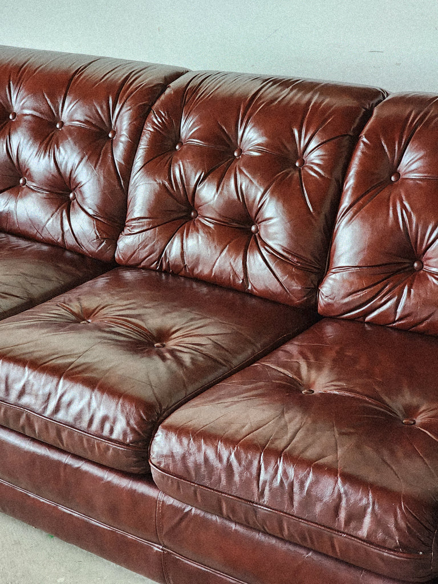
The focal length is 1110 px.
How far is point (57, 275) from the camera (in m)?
2.803
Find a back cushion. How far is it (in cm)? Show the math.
Position in the image: (242, 181)
Edge pixels: (140, 266), (370, 88)
Span in the image = sqrt((370 - 140)^2 + (266 - 88)^2) = 291 px
True span: about 70.0 cm
Distance = focal length * true span / span in the image = 1110 * 70.0 / 291 = 267.0 cm
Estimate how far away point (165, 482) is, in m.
2.140
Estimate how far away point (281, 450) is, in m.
2.024
